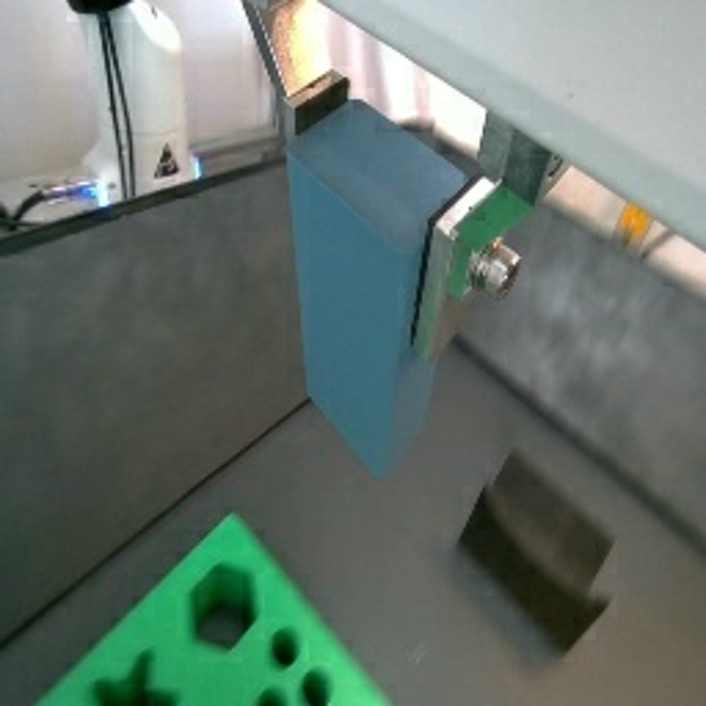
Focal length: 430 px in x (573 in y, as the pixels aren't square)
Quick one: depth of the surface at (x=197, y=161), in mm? Approx. 645 mm
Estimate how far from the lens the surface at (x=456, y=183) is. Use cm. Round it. Approx. 12 cm
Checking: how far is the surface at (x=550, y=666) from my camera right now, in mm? Approx. 390 mm
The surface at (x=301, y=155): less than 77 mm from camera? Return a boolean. False
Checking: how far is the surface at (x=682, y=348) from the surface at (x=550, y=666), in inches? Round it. Approx. 14 in
